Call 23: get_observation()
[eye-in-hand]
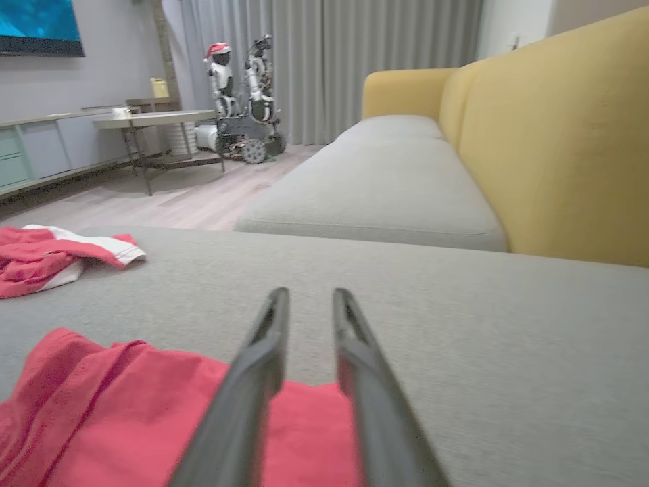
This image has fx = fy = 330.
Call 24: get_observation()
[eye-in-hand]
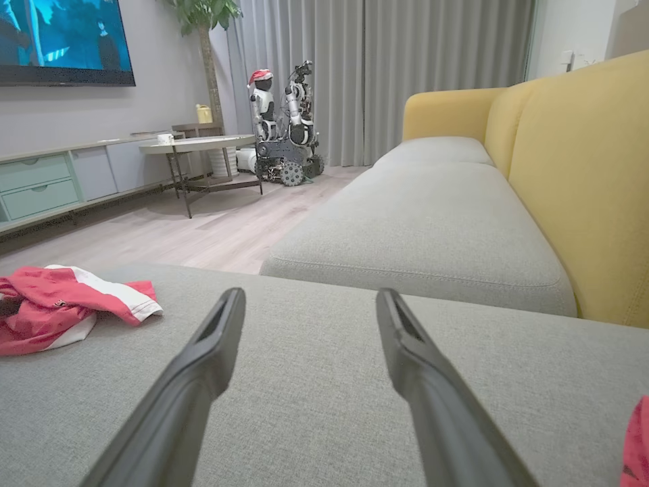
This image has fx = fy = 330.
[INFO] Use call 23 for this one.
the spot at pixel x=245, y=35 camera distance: 356 cm
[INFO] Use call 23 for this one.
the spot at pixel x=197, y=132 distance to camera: 348 cm
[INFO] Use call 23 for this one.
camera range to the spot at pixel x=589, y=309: 32 cm
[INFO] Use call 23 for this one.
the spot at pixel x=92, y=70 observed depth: 258 cm
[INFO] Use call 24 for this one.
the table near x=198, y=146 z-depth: 209 cm
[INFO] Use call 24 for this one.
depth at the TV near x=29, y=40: 192 cm
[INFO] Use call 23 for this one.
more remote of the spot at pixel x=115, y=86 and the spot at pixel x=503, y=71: the spot at pixel x=115, y=86
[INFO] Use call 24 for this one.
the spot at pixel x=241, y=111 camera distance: 390 cm
